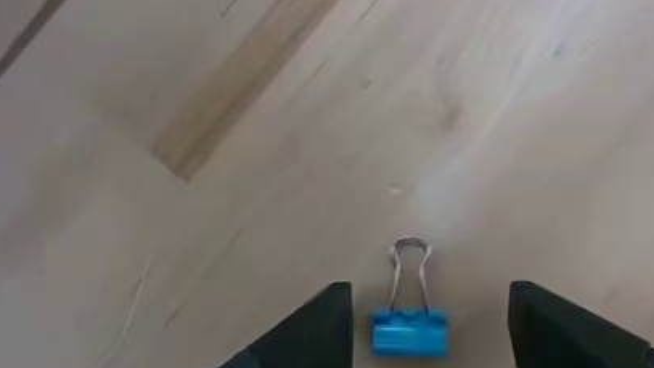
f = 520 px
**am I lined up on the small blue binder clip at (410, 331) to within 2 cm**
Yep.

